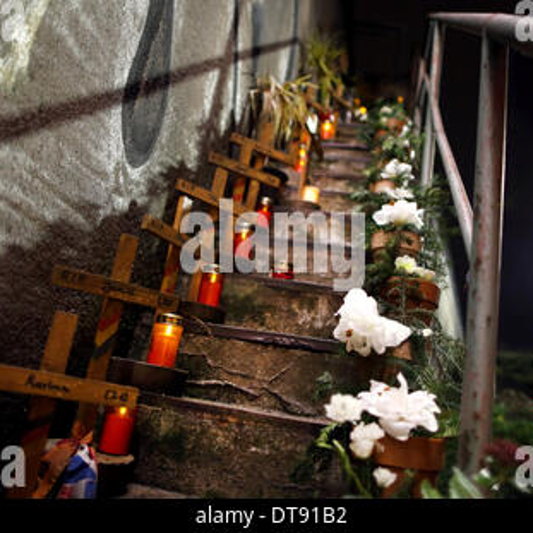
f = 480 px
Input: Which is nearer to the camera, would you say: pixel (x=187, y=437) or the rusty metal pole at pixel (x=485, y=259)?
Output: rusty metal pole at pixel (x=485, y=259)
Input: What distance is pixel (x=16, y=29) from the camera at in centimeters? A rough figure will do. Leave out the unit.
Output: 117
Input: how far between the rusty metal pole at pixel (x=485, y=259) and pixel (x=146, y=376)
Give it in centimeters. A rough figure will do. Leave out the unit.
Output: 93
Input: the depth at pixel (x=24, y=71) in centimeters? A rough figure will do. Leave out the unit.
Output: 120
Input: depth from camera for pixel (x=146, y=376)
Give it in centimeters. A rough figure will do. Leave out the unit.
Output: 135
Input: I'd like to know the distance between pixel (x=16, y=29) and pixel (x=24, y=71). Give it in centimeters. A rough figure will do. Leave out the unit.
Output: 9
